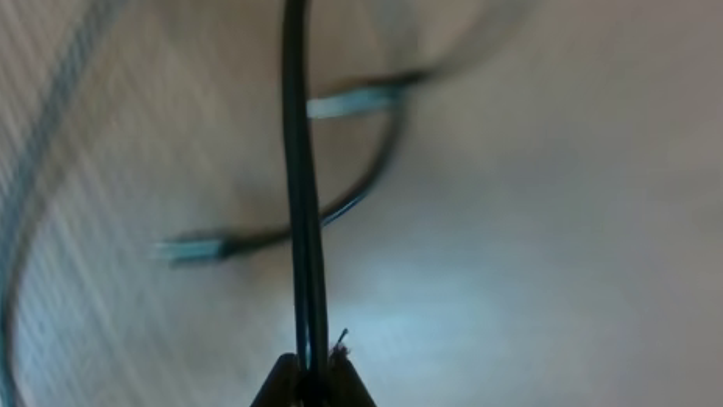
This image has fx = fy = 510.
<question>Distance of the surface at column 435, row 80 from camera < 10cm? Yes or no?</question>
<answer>no</answer>
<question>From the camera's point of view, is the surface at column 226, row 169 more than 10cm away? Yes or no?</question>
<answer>yes</answer>
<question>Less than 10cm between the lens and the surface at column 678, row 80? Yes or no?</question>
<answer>no</answer>
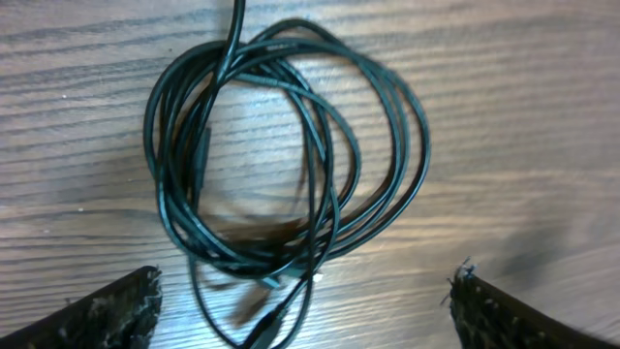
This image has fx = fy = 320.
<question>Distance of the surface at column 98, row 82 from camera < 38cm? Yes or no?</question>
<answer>yes</answer>
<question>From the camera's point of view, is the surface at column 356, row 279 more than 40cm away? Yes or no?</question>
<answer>no</answer>
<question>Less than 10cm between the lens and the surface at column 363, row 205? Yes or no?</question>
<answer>no</answer>
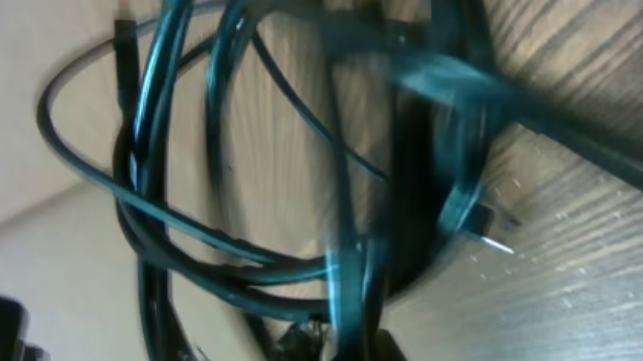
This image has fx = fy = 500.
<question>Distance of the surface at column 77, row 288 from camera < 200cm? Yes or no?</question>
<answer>yes</answer>
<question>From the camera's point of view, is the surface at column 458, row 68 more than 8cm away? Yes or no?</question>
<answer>yes</answer>
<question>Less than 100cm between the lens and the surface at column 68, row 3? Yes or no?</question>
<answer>yes</answer>
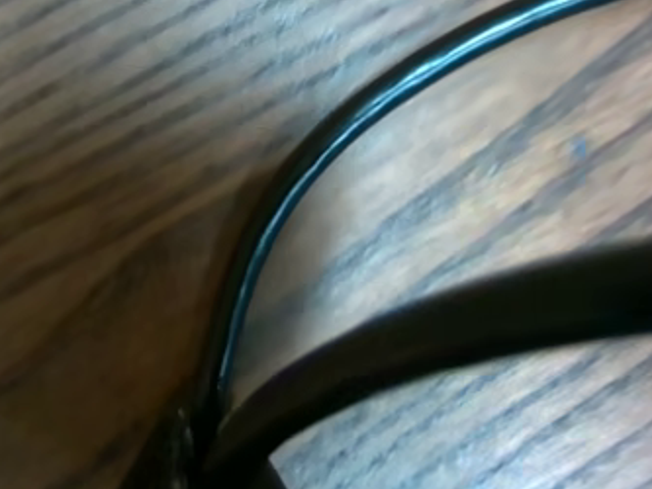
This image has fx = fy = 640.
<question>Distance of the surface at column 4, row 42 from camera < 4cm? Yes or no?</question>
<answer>no</answer>
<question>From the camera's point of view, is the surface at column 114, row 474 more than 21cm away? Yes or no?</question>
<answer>no</answer>
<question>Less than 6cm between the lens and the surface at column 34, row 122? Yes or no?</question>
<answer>no</answer>
